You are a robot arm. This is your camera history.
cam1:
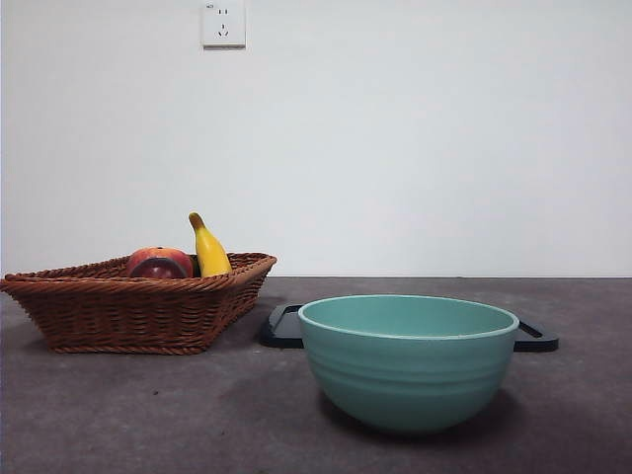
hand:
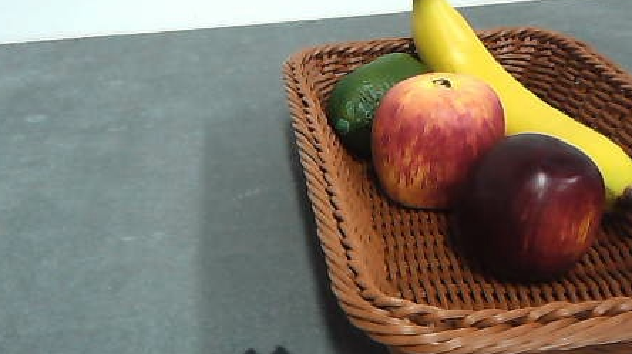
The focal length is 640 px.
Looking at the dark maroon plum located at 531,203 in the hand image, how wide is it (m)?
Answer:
0.059 m.
